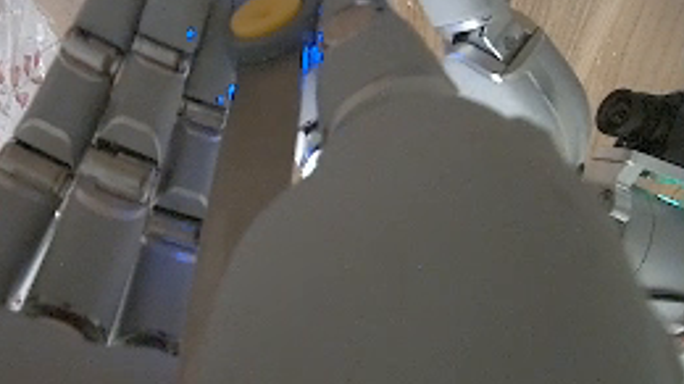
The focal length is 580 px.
Can you tell if the spot at x=411, y=46 is closer to the camera than the spot at x=545, y=6? Answer yes or no.
yes
Estimate, in the real 3D scene, the distance from the spot at x=377, y=311 to the spot at x=445, y=337. Measure in millimetres.
6 mm
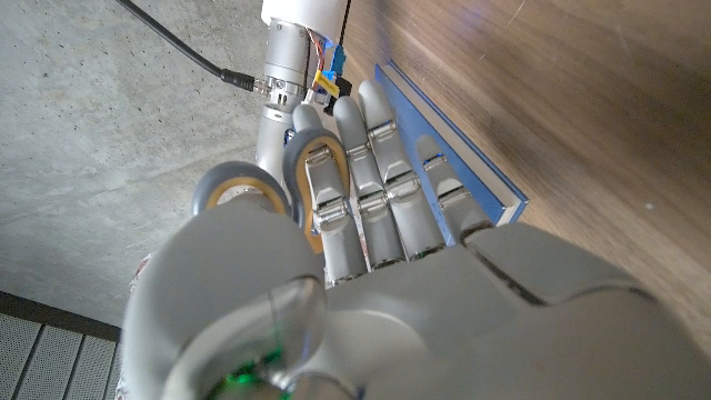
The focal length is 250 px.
Can you tell if the spot at x=424, y=68 is closer to the camera than the spot at x=264, y=26? Answer yes or no.
yes
Estimate, in the real 3D scene, the distance from the spot at x=144, y=32 to the spot at x=424, y=68. Measure in millimetres.
771 mm
